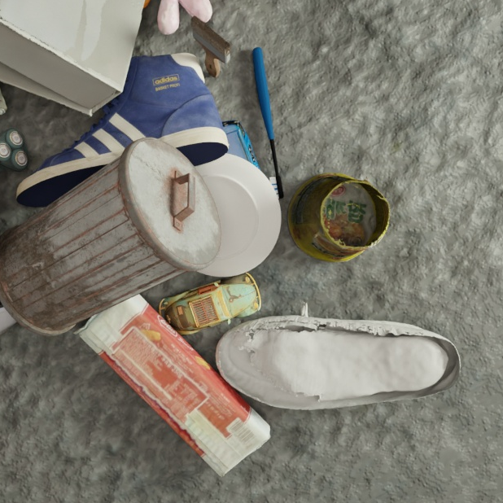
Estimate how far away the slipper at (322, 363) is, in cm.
79.1
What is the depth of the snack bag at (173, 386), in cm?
80.2
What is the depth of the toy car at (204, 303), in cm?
80.3
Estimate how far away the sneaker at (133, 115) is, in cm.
78.1
